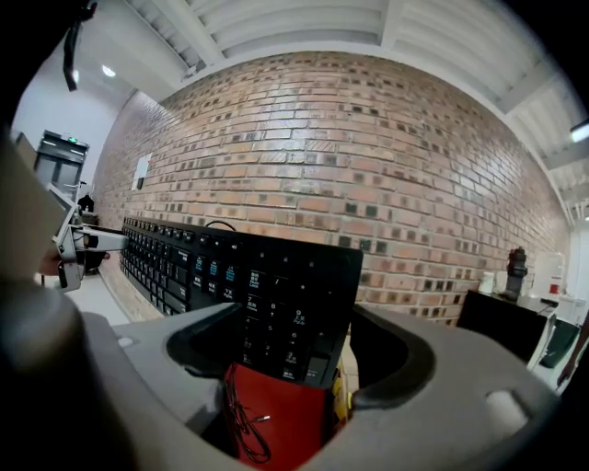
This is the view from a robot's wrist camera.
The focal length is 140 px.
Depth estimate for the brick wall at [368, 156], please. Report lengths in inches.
17.5

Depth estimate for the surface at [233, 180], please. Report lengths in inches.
21.5

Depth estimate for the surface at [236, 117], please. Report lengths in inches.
21.9

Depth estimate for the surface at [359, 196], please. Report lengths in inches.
17.8

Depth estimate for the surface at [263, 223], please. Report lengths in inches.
20.4

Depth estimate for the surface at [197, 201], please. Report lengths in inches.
23.1

